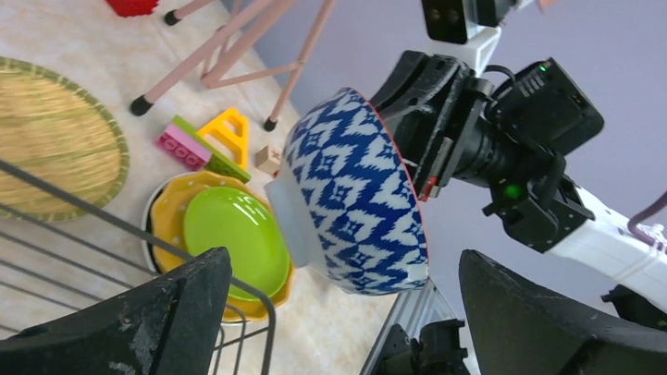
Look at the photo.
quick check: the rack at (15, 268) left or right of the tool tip left
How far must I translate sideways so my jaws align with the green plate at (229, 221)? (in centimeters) 14.0 centimeters left
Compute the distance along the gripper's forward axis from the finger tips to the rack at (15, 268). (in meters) 0.096 meters
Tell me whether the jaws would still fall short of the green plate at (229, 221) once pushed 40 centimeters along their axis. no
